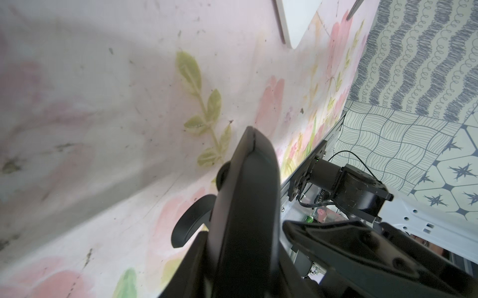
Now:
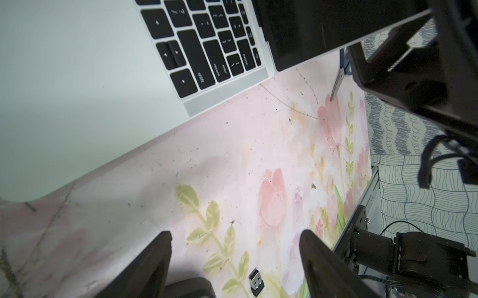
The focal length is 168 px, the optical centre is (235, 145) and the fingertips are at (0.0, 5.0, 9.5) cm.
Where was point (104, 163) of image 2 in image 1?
out of view
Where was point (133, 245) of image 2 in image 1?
[119, 112]
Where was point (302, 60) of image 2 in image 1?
out of view
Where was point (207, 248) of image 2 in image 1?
[203, 140]
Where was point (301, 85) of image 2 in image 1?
out of view
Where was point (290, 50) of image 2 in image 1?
out of view
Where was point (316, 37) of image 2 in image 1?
out of view
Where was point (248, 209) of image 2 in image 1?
[247, 112]
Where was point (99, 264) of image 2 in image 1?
[74, 125]
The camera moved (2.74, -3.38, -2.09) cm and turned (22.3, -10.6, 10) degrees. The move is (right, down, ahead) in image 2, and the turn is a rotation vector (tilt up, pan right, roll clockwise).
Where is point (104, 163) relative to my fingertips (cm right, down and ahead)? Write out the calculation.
In image 1: out of view, so can't triangulate
Depth by eye ≈ 10.0 cm
Right of the camera = (x - centre x) * depth / focal length = (104 - 235) * 10.0 / 168 = -7.8 cm
Down from the camera = (y - centre y) * depth / focal length = (163 - 145) * 10.0 / 168 = 1.1 cm
Offset = (right, down, depth) - fingertips = (-7.8, 1.1, 10.0) - (0.0, 5.0, 9.5) = (-7.8, -3.9, 0.5) cm
Between the fingers? no
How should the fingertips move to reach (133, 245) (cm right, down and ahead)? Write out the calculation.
In image 1: (119, 112)
Lens distortion: small, but non-square pixels can throw off triangulation
Depth by eye ≈ 10.9 cm
Right of the camera ≈ -6.7 cm
Down from the camera ≈ 6.1 cm
Offset = (right, down, depth) - fingertips = (-6.7, 6.1, 10.9) - (0.0, 5.0, 9.5) = (-6.7, 1.1, 1.4) cm
Between the fingers? no
